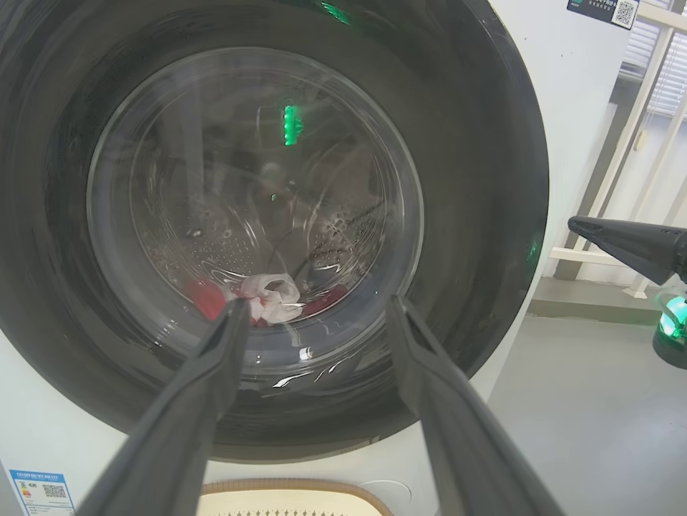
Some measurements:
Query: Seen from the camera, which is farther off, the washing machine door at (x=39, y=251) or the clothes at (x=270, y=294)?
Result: the clothes
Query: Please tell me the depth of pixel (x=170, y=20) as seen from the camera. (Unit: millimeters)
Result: 228 millimeters
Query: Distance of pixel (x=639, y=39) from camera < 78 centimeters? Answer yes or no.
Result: no
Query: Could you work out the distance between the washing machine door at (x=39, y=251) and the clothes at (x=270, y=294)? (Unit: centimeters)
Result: 24.2 centimeters
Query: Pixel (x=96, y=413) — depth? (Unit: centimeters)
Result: 31.2 centimeters
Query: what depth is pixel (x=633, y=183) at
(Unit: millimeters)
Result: 1496 millimeters
